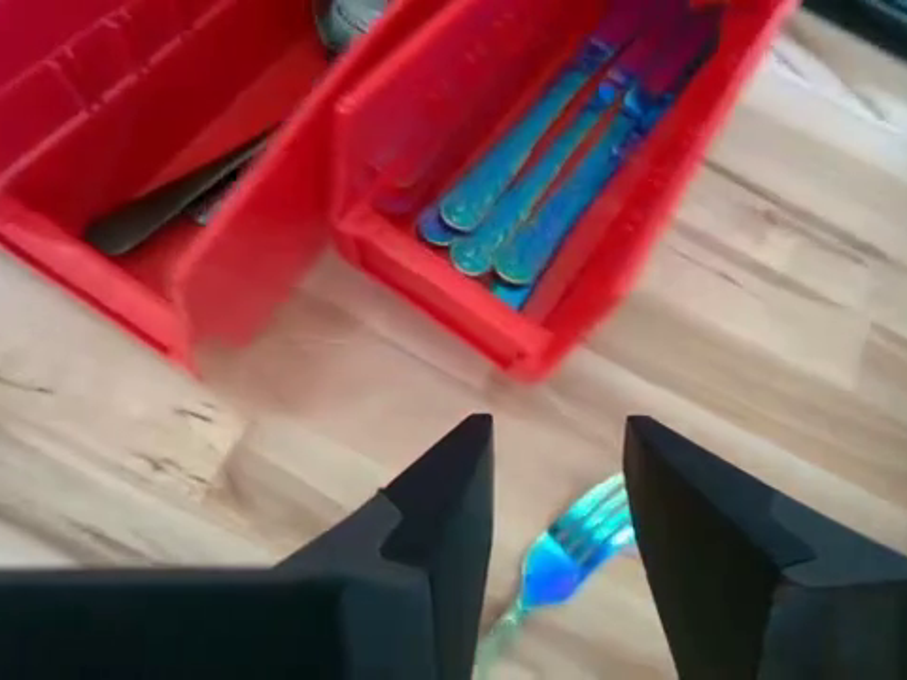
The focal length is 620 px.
What does the arm have to do, in the gripper's frame, to bring its fingertips to the patterned handle at (505, 629) (inches)? Use a full sentence.
The fingertips will meet the patterned handle at (505, 629) after a gripper-frame move of 0.4 in to the left, 5.4 in down and 3.5 in forward.
What vertical jog, in the gripper frame, puts the fingertips in line with the fork at (590, 531) (inches)? Use a full sentence.
In the wrist camera image, the vertical offset of the fork at (590, 531) from the gripper's pointing line is 4.3 in down.
whats the distance to the iridescent knife at (522, 255) from the gripper fingers
Give it in inches. Use a full sentence.
The iridescent knife at (522, 255) is located 7.3 in from the end effector's fingertips.
Quick one: lateral offset from the jaws to the fork at (590, 531) (inches)? Use a full sentence.
Seen from the wrist camera, the fork at (590, 531) is offset from the fingertips by 1.0 in to the right.
